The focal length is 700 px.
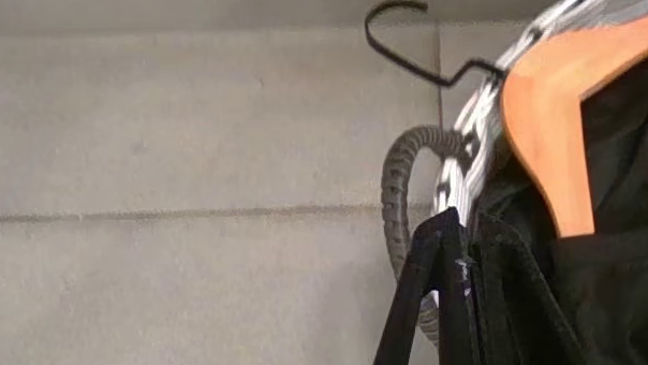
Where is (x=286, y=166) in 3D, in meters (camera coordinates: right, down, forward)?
(-0.037, -0.016, 0.780)

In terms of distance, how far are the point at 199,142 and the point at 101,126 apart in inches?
4.54

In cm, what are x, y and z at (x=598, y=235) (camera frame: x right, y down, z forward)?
(14.3, 2.7, 34.6)

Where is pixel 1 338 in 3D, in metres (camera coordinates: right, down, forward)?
(-0.326, 0.161, 0.735)

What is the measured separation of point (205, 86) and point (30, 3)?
0.700ft

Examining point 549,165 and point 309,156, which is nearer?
point 549,165

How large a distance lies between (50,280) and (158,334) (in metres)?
0.134

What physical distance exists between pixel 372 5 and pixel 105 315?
0.446 m

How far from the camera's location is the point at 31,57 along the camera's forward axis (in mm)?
882

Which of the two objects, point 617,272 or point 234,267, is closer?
point 617,272

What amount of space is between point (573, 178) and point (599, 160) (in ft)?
0.138

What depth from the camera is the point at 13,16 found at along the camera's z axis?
2.854ft

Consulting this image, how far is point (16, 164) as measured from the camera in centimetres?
82.3

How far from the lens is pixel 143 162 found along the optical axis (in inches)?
31.61

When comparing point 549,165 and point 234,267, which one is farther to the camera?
point 234,267

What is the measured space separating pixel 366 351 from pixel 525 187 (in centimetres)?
33.7

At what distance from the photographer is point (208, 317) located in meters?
0.714

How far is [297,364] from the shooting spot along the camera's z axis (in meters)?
0.681

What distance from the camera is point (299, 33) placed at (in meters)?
0.852

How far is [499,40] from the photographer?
81.2cm

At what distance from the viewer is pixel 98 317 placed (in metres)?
0.730
